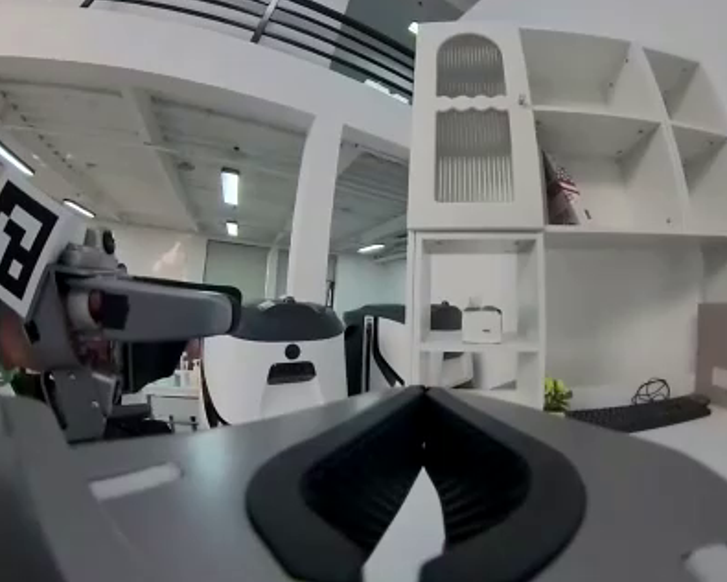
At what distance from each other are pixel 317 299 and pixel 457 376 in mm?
1014

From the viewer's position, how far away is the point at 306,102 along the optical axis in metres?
1.757

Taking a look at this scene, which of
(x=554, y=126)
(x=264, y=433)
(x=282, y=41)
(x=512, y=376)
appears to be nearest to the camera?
(x=264, y=433)

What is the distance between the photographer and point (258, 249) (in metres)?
5.448

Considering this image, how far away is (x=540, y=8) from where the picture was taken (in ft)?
3.233

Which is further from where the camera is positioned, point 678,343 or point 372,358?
point 372,358

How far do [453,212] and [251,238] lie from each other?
5308 millimetres

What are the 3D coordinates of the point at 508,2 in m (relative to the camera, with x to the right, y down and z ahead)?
(0.974, -2.160, 1.230)

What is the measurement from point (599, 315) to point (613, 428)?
526mm

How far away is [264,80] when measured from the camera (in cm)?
161.9

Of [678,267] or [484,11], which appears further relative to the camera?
[484,11]

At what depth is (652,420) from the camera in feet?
1.493

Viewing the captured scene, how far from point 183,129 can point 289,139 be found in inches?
44.98

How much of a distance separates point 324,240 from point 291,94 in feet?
3.530

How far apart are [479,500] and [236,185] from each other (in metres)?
3.728

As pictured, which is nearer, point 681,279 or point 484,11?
point 681,279

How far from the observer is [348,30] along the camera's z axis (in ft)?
6.989

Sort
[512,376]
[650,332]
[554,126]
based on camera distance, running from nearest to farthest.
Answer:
[554,126] → [650,332] → [512,376]

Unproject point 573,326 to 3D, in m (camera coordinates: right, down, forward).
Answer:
(0.847, 0.174, 0.940)

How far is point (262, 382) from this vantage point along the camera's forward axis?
3.049ft

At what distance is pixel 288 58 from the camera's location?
1.658 meters

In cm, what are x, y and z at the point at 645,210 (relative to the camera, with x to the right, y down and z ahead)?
(80.1, -21.3, 52.2)

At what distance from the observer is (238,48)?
4.965ft
